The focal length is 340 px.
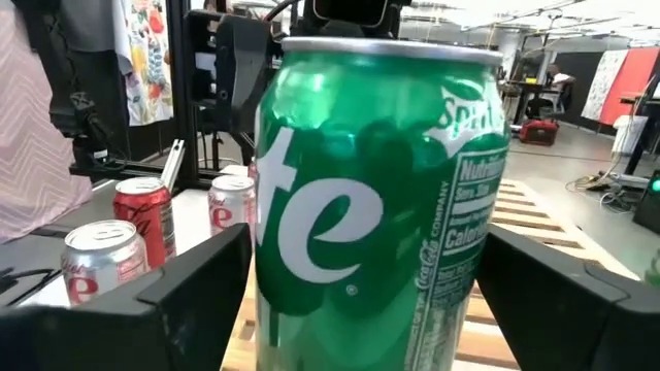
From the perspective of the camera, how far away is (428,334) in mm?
81

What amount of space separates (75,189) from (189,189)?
2378 millimetres

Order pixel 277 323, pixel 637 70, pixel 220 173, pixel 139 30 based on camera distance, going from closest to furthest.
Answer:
1. pixel 277 323
2. pixel 220 173
3. pixel 139 30
4. pixel 637 70

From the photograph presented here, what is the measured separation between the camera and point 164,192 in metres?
0.426

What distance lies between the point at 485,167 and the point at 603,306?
33mm

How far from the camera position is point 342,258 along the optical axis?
0.240 ft

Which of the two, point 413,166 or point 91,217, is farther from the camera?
point 91,217

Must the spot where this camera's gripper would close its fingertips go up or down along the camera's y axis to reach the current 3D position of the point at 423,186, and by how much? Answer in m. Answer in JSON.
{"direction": "up", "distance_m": 0.018}

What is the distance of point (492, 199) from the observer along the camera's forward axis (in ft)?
0.258

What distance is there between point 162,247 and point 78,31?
2.752 metres

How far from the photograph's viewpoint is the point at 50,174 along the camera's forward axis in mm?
2261

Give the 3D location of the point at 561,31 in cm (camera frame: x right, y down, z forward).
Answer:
(318.3, -211.2, 455.4)

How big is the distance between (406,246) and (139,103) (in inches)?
143.14

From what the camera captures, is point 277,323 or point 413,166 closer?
point 413,166

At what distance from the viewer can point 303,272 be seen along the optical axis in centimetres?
7.7

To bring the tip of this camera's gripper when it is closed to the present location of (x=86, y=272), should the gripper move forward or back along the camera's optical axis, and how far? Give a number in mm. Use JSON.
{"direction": "forward", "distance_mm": 178}

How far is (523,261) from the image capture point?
8.2 centimetres

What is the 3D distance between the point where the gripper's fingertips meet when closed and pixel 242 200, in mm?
352

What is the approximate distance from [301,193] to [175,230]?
0.569 metres

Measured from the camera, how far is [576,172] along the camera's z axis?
385.8 centimetres

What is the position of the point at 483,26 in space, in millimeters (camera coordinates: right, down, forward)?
(2180, -2256, 4719)

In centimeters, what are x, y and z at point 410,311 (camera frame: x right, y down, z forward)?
(1.9, 2.9, 7.7)

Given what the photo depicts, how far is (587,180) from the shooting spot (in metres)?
3.483

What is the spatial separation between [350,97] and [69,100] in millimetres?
844

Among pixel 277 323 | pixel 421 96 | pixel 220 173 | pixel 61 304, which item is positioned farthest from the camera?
pixel 220 173

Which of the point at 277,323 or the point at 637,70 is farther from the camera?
the point at 637,70

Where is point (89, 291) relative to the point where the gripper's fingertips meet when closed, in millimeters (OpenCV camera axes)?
(-222, 74, 183)
